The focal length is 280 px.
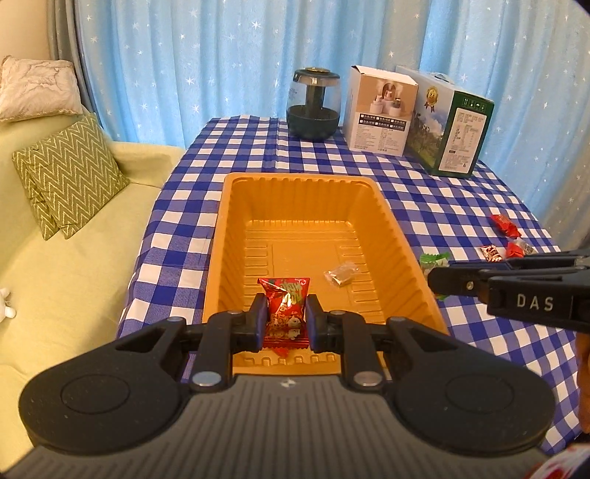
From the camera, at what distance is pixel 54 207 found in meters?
0.74

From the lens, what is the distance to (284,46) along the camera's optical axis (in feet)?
2.35

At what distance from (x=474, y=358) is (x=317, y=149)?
0.57 metres

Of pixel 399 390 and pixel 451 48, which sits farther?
pixel 451 48

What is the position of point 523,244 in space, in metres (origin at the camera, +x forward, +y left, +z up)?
(0.372, -0.435, -0.021)

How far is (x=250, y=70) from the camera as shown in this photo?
31.86 inches

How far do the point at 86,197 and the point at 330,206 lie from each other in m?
0.94

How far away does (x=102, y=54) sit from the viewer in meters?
0.80

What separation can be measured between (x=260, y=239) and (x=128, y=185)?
0.93 metres

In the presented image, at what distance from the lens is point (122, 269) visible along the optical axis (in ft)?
2.37

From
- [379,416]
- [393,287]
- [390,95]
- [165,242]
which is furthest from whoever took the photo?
[390,95]

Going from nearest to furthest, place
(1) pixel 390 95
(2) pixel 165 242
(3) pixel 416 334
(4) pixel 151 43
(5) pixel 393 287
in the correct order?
(3) pixel 416 334 → (5) pixel 393 287 → (2) pixel 165 242 → (1) pixel 390 95 → (4) pixel 151 43

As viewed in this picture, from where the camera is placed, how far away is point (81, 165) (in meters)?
0.81

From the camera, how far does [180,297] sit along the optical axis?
295mm

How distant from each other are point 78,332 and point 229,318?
0.76 metres

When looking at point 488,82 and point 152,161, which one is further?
point 152,161

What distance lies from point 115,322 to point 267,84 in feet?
2.86

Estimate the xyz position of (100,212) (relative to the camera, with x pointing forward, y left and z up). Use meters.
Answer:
(0.889, 0.726, 0.082)

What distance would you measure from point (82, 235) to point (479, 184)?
1.24 m

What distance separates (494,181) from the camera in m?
0.57

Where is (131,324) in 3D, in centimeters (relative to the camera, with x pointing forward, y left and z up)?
(26.0, 17.5, -10.2)

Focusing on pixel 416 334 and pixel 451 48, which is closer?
pixel 416 334

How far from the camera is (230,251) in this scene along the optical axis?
0.966ft
